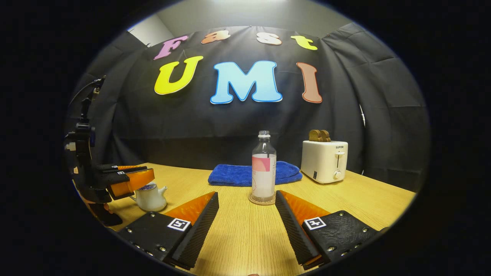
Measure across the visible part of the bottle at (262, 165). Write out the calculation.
Physical span ≈ 5.6 cm
Opposite edges: (251, 165), (275, 166)
Span in the image = sqrt((275 - 251)^2 + (166 - 165)^2) = 24 px
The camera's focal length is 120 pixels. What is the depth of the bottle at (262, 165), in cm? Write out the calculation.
Depth = focal length * physical span / span in the image = 120 * 5.6 / 24 = 28.0 cm
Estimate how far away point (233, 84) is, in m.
0.563
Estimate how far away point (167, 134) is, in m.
0.558
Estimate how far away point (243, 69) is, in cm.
56.6
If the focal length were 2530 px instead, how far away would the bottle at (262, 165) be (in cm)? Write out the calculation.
Depth = focal length * physical span / span in the image = 2530 * 5.6 / 24 = 590.3 cm
